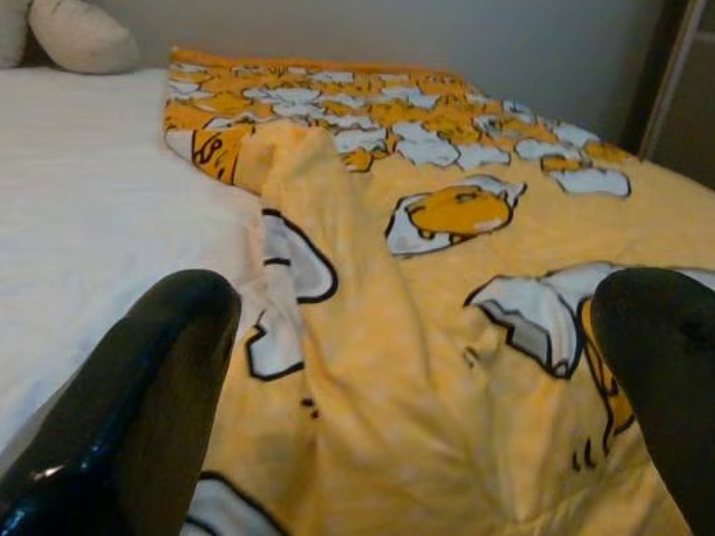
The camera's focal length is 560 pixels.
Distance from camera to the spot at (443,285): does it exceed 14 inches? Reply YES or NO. YES
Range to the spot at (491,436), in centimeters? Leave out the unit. 39.1
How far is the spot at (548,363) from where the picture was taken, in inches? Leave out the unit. 17.4
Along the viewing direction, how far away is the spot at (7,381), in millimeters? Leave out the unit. 383
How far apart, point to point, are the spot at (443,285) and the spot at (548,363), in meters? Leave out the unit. 0.109
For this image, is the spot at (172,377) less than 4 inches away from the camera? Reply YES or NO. YES
